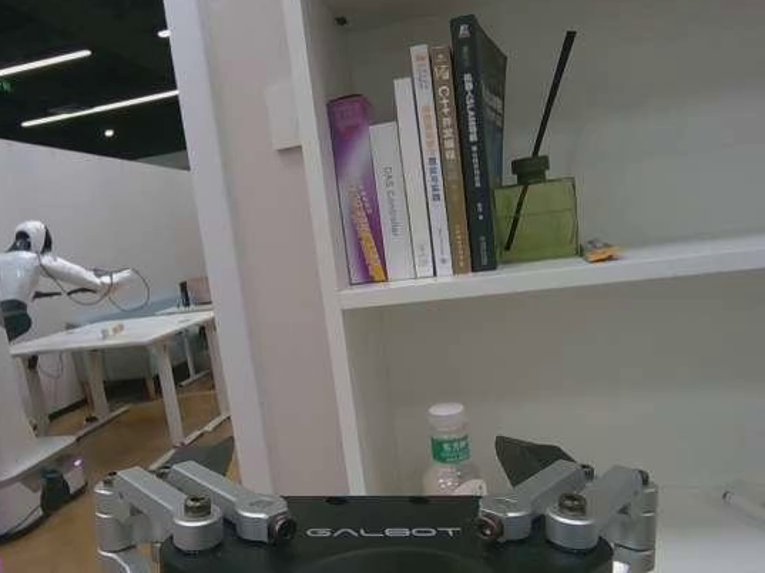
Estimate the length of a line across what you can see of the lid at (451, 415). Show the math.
True size ≈ 3.8 cm
Opposite edges: (429, 418), (464, 414)
Apparent size = √((464 - 429)² + (418 - 414)²) = 35 px
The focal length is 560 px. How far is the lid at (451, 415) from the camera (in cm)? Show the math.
Distance from the camera = focal length × true size / apparent size = 560 × 3.8 / 35 = 60.8 cm
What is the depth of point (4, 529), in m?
2.442
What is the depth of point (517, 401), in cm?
80.3
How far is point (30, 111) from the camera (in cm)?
600.7
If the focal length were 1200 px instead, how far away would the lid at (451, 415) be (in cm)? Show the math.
Distance from the camera = focal length × true size / apparent size = 1200 × 3.8 / 35 = 130.3 cm
